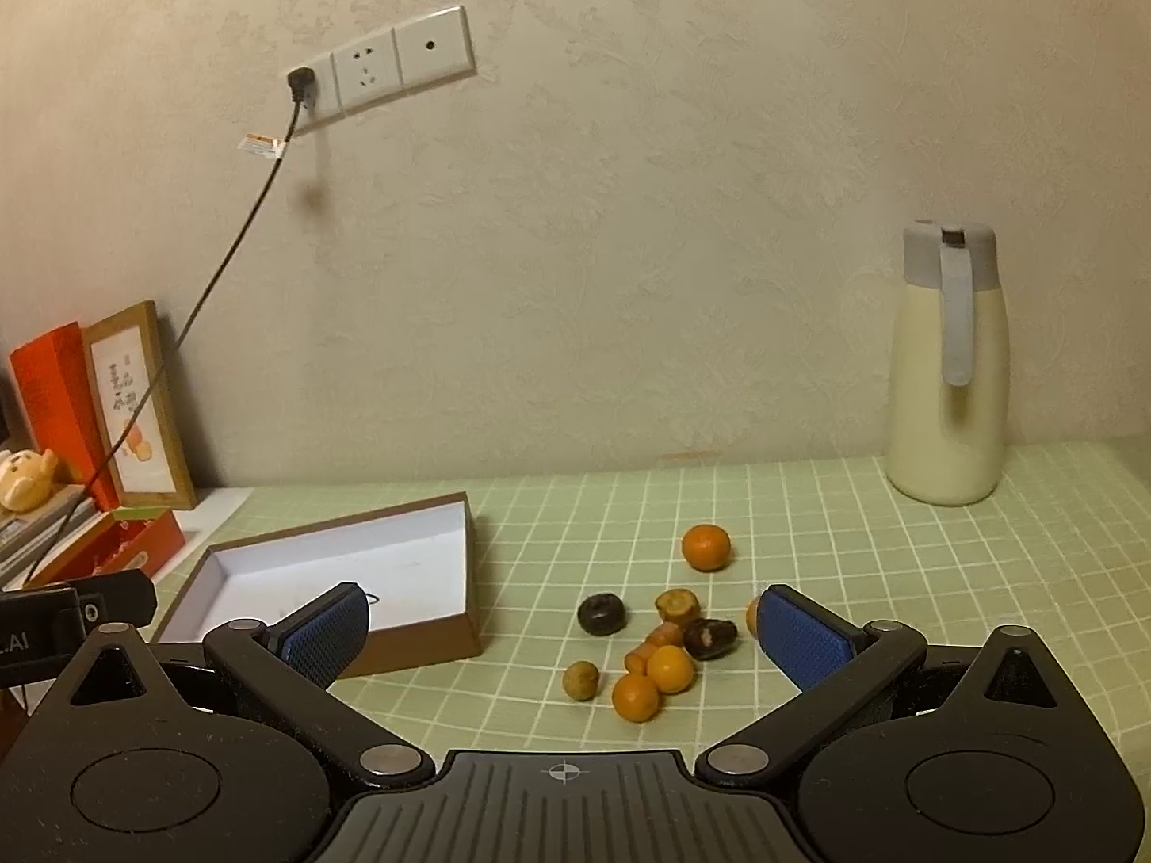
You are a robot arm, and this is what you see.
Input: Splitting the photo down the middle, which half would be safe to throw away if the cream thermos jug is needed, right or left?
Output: left
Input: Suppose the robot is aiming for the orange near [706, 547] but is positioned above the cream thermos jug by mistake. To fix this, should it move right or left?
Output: left
